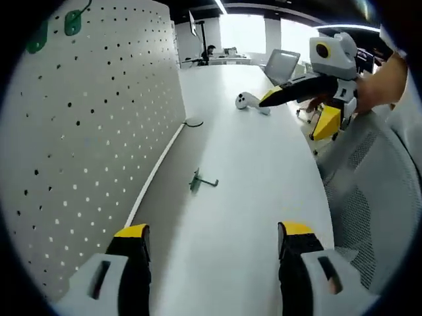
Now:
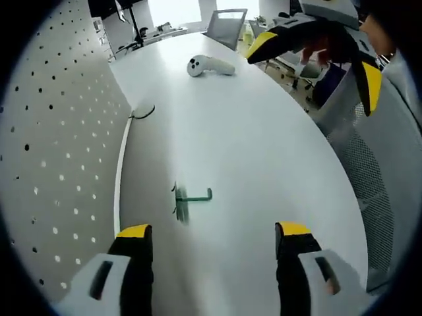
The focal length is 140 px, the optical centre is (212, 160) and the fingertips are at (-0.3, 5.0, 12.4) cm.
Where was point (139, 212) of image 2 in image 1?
[164, 186]
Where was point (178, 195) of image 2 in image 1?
[196, 176]
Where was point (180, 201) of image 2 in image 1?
[196, 179]
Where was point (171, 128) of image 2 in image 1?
[210, 140]
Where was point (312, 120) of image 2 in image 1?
[315, 161]
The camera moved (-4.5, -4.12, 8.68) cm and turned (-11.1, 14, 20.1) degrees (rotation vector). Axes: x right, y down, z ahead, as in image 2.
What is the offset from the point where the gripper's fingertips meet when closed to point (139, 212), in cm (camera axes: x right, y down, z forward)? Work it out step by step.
Match in image 1: (164, 186)
Lens distortion: too large to triangulate
Depth by eye ≈ 15.4 cm
Right of the camera ≈ -9.5 cm
Down from the camera ≈ 6.8 cm
From the fingertips = (right, down, depth) − fingertips = (-9.5, 6.8, 15.4) − (-0.3, 5.0, 12.4) = (-9.2, 1.8, 3.0) cm
Between the fingers? no
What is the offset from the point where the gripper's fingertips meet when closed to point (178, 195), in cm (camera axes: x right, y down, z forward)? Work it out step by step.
Match in image 1: (196, 176)
Lens distortion: small
Without the rotation = (196, 176) rotated by (11.1, -14, -20.1) degrees = (163, 160)
Parallax in y = 160 − 195 = -35 px
Pixels from centre = 160 − 160 = 0 px
Depth = (focal length × move down − pixels from centre × move ahead) ÷ parallax = (140 × (-4.12) − 0 × 8.68) ÷ (-35) = (-576.8 − 0) ÷ (-35) = -576.8 ÷ (-35) = 16.5 cm
Right of the camera ≈ -4.2 cm
Down from the camera ≈ 4.2 cm
From the fingertips = (right, down, depth) − fingertips = (-4.2, 4.2, 16.5) − (-0.3, 5.0, 12.4) = (-3.9, -0.8, 4.1) cm
Between the fingers? no
